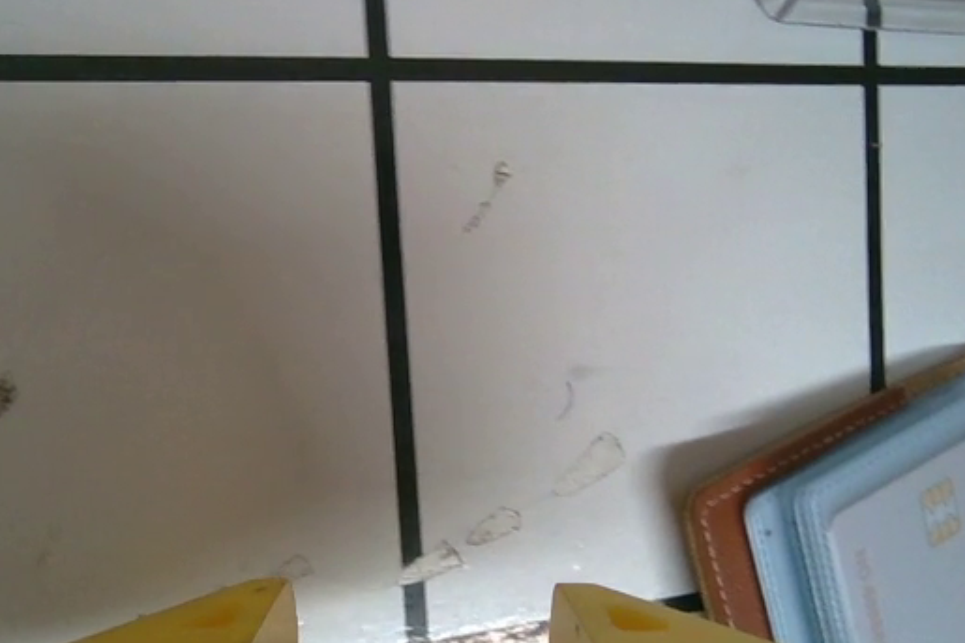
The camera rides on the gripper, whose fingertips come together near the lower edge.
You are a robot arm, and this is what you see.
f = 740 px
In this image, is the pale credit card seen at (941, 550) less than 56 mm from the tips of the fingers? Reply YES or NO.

NO

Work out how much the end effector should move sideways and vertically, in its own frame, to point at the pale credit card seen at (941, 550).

97 mm to the right and 22 mm down

